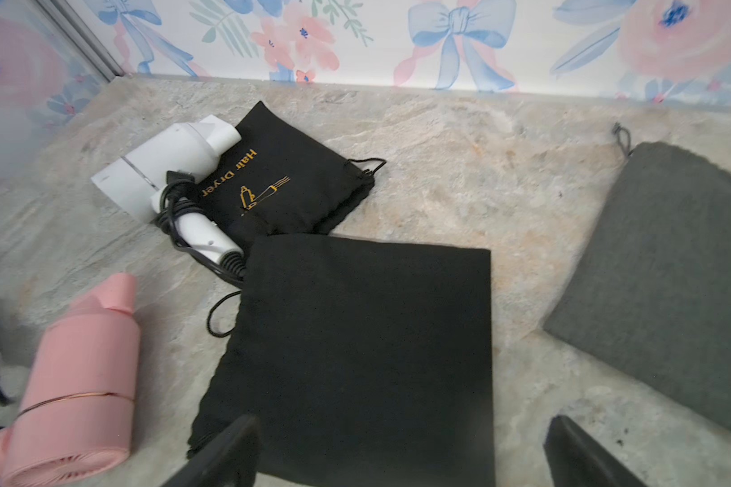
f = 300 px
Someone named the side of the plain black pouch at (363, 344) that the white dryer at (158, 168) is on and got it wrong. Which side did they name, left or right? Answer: Right
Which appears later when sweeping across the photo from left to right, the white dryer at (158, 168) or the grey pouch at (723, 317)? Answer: The grey pouch
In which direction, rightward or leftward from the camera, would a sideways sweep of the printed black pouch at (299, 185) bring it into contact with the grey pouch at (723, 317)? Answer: Rightward
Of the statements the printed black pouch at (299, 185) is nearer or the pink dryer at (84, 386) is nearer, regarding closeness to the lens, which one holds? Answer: The pink dryer is nearer
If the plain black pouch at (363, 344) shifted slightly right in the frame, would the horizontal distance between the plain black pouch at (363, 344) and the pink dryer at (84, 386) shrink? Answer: No
